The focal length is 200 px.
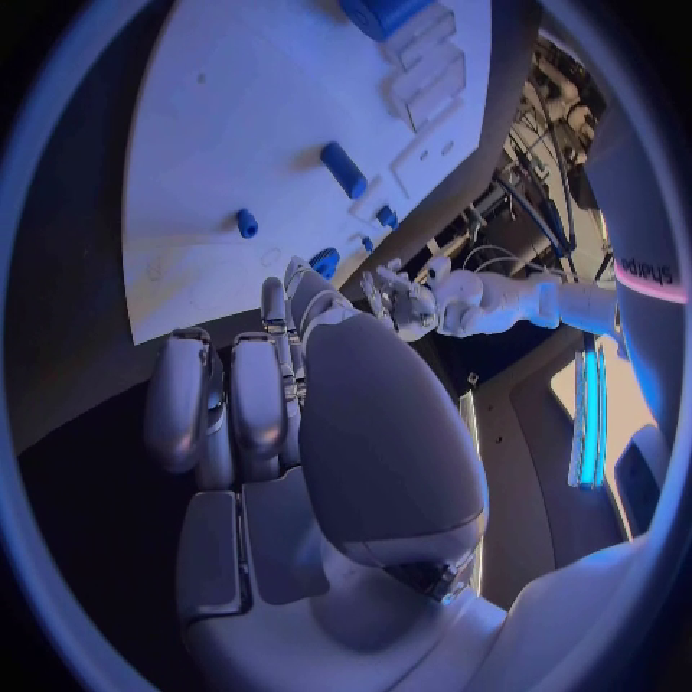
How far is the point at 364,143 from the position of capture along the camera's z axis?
0.446 feet

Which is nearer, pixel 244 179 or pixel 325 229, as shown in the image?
pixel 244 179

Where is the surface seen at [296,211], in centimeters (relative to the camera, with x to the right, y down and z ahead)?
(-4.2, -10.1, 16.3)

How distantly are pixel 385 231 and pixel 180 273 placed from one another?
333 millimetres

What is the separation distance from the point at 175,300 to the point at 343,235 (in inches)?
8.69

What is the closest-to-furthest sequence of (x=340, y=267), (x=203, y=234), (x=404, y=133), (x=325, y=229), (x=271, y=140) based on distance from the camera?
(x=271, y=140)
(x=203, y=234)
(x=404, y=133)
(x=325, y=229)
(x=340, y=267)

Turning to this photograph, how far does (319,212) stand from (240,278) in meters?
0.103

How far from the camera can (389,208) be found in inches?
10.09

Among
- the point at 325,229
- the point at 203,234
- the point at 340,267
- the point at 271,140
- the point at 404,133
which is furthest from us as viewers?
the point at 340,267

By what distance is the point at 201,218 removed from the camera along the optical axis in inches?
4.00

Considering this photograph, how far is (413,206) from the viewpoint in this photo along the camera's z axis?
30.9 centimetres

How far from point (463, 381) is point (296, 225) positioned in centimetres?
335.9

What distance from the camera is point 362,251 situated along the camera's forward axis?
357 millimetres

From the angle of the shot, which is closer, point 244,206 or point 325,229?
point 244,206

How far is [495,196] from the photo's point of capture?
3.018ft

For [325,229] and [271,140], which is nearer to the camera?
[271,140]

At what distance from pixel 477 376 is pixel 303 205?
11.395 feet

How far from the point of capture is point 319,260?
0.857 ft

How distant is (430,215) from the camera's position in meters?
0.415

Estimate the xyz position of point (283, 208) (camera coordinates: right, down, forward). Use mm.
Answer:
(-50, -96, 149)

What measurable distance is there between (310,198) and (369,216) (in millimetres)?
116

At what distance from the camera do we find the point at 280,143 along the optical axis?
0.097 metres

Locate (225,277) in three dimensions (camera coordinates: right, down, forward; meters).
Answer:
(-0.116, -0.055, 0.171)
